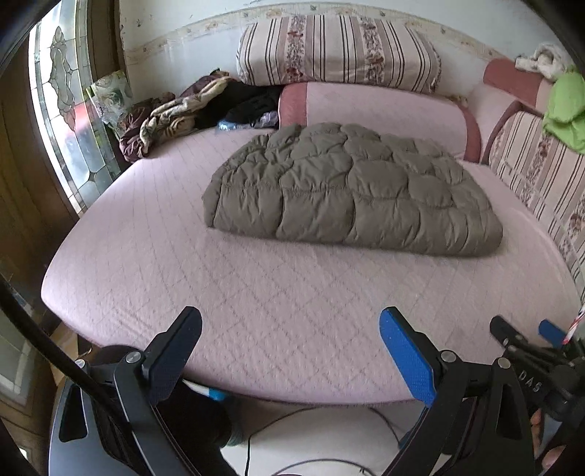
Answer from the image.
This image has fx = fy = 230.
(1) For my depth test, please say which of the spot at x=392, y=397 and the spot at x=259, y=203 is the farther object.
Solution: The spot at x=259, y=203
(2) Let me know the depth of the spot at x=216, y=370.
Solution: 22.5cm
(3) Depth of the spot at x=329, y=285 from the viewer?
Solution: 28.9cm
(4) Estimate the real-world distance between the spot at x=329, y=285 and the spot at x=343, y=428.
Solution: 46.9cm
(5) Ranking the spot at x=338, y=268 and the spot at x=343, y=428 by distance from the camera, which comes out farther?
Solution: The spot at x=343, y=428
(6) distance camera the spot at x=247, y=423
Solution: 46.6cm
